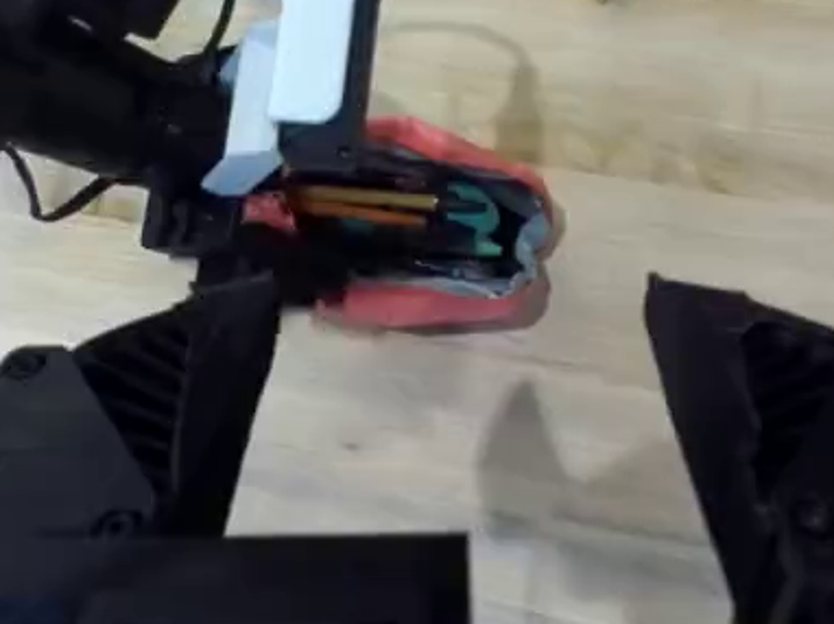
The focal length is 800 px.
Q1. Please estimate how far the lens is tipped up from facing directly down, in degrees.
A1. 15

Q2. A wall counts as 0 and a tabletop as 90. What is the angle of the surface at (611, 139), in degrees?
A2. 90

